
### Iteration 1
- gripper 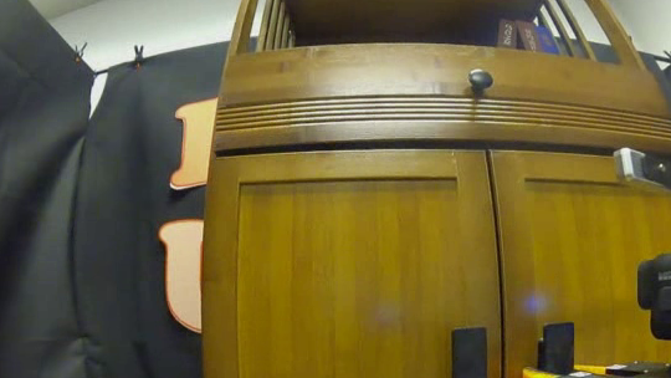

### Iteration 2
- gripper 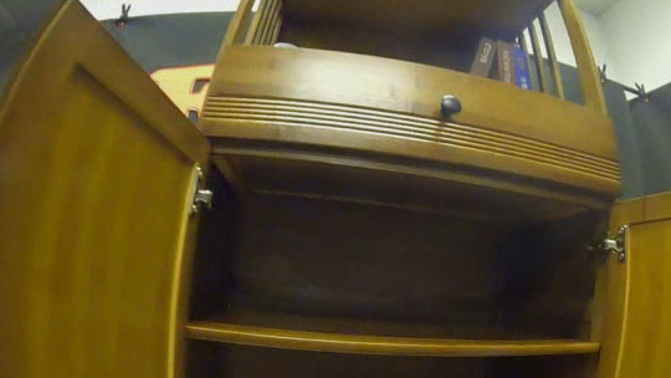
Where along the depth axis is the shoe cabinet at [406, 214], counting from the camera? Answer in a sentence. The shoe cabinet at [406, 214] is at a depth of 83.5 cm.
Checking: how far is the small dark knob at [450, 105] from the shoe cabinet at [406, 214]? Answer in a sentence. As the crow flies, the small dark knob at [450, 105] to the shoe cabinet at [406, 214] is 40.0 cm.
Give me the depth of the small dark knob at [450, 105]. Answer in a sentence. The small dark knob at [450, 105] sits 47.8 cm from the camera.
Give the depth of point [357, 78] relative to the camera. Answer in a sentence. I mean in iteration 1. Measured from the camera, point [357, 78] is 45.2 cm away.
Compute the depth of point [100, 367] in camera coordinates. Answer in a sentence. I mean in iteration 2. By my estimate, point [100, 367] is 22.4 cm from the camera.
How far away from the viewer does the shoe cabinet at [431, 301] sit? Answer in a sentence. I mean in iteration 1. By my estimate, the shoe cabinet at [431, 301] is 35.1 cm from the camera.
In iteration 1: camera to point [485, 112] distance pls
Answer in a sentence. Point [485, 112] appears at a camera distance of 41.9 cm.
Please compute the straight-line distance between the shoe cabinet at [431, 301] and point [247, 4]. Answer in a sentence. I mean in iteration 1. The distance separating the shoe cabinet at [431, 301] and point [247, 4] is roughly 54.6 cm.
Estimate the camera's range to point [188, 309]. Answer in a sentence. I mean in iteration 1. The camera is separated from point [188, 309] by 97.0 cm.
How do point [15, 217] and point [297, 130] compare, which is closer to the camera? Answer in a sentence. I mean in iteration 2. Of point [15, 217] and point [297, 130], the lower depth value goes to point [15, 217].
